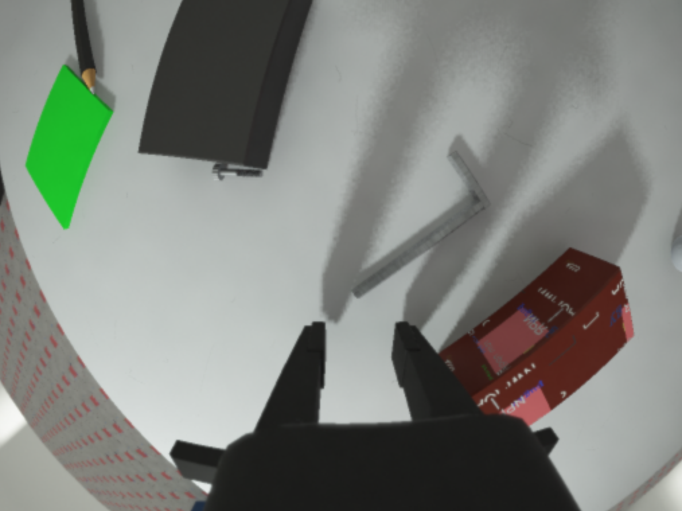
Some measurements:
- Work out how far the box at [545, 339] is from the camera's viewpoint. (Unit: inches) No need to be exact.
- Looks like 3 inches.
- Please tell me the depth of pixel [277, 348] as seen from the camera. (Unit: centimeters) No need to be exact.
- Estimated at 13 centimeters.
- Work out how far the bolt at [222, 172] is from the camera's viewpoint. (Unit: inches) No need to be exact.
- The bolt at [222, 172] sits about 4 inches away.
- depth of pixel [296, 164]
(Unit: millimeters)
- 107 millimeters from the camera.
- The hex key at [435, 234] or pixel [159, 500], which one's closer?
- The nearer one is the hex key at [435, 234].
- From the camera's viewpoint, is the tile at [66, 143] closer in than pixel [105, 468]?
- Yes.
